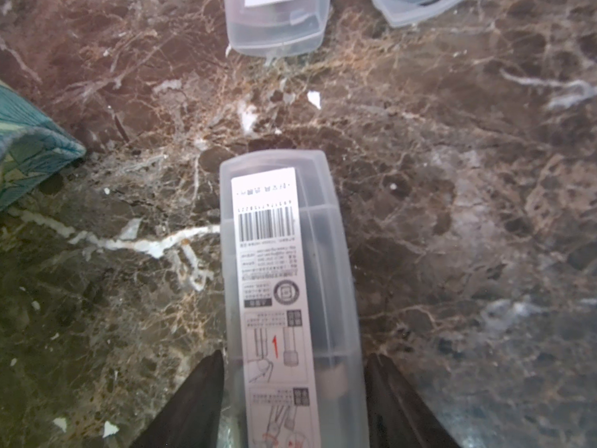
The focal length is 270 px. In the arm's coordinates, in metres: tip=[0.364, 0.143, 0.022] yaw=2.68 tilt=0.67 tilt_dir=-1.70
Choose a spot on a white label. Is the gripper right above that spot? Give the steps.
White label: pixel (278, 367)
Spot straight below the gripper: (294, 368)
Error right in the image ≈ -0.003 m
Error up in the image ≈ 0.003 m
Image right, in the arm's axes = (cos(yaw), sin(yaw)) = (cos(2.68), sin(2.68)) = (-0.895, 0.445)
Image up, in the arm's axes = (-sin(yaw), cos(yaw)) = (-0.445, -0.895)
Move = error right · image right + error up · image up = -0.003 · (-0.895, 0.445) + 0.003 · (-0.445, -0.895) = (0.001, -0.004) m
New position = tip + move = (0.364, 0.143) + (0.001, -0.004) = (0.365, 0.139) m
Distance to move = √(0.001² + (-0.004)²) = 0.004 m
Lined up (within 0.02 m)? 0.004 < 0.02, so yes
